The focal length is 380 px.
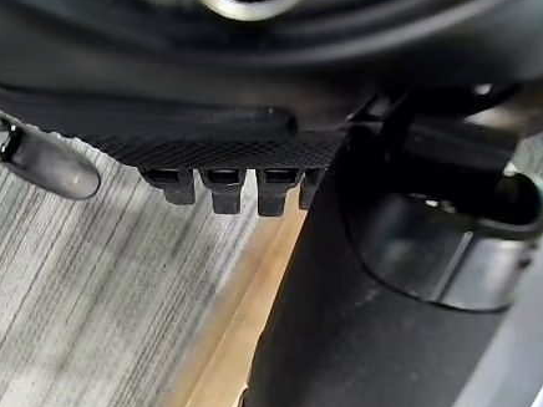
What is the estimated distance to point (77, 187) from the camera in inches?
20.29

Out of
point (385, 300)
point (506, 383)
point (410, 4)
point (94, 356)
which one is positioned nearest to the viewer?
point (410, 4)

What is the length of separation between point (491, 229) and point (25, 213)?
1.890ft

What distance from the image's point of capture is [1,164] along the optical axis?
1.583 feet

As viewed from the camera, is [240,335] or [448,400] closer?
[448,400]

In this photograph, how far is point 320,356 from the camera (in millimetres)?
77

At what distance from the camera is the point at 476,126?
0.215 feet

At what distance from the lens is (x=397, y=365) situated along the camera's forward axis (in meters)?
0.073

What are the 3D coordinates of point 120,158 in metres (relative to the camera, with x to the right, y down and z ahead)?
(-0.039, -0.012, 0.098)

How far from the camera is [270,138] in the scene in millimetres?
79

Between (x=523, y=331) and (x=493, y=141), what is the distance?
0.248m

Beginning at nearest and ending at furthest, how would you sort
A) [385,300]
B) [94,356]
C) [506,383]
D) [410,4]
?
[410,4] < [385,300] < [506,383] < [94,356]

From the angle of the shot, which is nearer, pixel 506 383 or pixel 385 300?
pixel 385 300

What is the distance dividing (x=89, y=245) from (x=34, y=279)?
0.088m

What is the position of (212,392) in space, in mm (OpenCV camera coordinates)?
(-89, 287, 546)

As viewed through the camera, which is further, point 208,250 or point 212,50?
point 208,250

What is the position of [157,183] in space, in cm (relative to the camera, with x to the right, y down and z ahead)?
(-4.4, -0.8, 14.6)

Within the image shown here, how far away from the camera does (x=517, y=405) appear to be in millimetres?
233

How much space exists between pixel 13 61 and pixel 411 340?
8.0 centimetres

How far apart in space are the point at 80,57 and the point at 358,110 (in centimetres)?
4.3

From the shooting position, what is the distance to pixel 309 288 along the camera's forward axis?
0.077 metres

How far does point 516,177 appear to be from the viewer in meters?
0.075

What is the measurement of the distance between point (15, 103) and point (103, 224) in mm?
516
